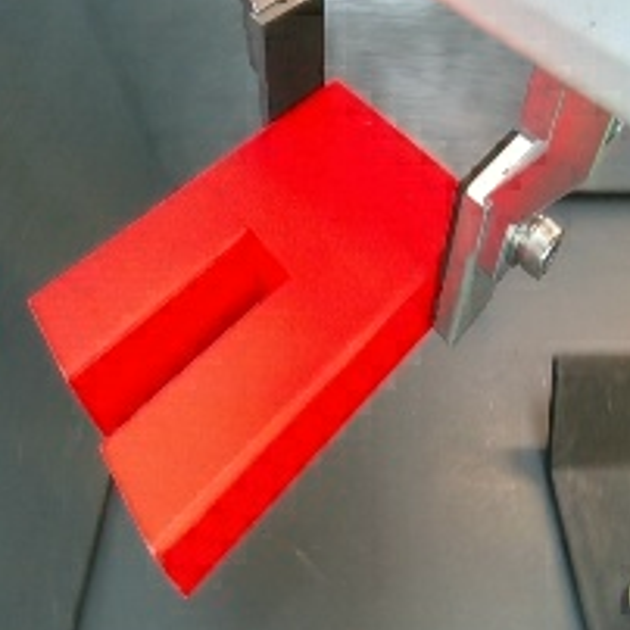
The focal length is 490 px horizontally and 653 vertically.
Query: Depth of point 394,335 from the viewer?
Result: roughly 12.7 centimetres
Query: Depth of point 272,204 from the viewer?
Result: roughly 14.1 centimetres
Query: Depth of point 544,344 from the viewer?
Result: roughly 26.6 centimetres
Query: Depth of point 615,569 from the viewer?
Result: roughly 20.0 centimetres
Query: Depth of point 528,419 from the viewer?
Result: roughly 24.4 centimetres
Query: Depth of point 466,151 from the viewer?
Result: roughly 31.3 centimetres
